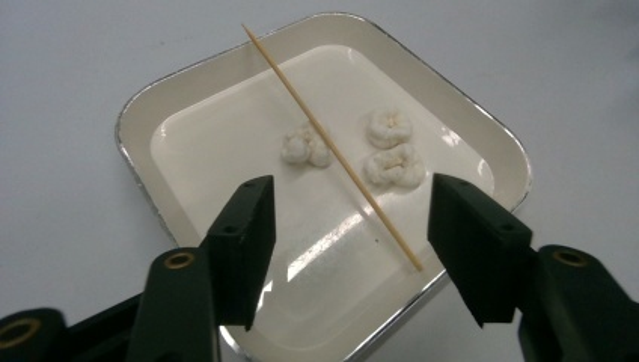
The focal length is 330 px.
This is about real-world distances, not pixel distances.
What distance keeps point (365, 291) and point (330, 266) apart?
17 millimetres

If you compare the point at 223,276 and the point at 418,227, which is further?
the point at 418,227

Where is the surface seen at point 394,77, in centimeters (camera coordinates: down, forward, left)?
(-6.0, 19.1, -4.3)

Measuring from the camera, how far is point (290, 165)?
0.160 metres

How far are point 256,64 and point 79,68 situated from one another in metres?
0.104

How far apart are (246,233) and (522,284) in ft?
0.191

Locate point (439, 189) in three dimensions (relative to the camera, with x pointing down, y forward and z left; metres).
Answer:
(0.002, 0.090, -0.033)

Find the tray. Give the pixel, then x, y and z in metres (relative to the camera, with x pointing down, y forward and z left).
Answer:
(142, 119), at (-0.030, 0.158, 0.086)

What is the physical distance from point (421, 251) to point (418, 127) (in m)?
0.069

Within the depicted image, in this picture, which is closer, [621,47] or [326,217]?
[326,217]

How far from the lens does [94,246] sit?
138 mm

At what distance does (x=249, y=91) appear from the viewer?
0.183 metres

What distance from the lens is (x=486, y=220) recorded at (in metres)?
0.072

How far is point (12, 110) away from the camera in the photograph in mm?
171

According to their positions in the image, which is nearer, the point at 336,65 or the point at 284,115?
the point at 284,115

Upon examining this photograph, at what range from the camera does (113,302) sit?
127 millimetres

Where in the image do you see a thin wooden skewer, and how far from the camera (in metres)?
(332,145), 0.160 metres

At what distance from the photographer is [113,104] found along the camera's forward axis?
6.95 inches

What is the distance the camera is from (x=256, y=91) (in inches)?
7.20
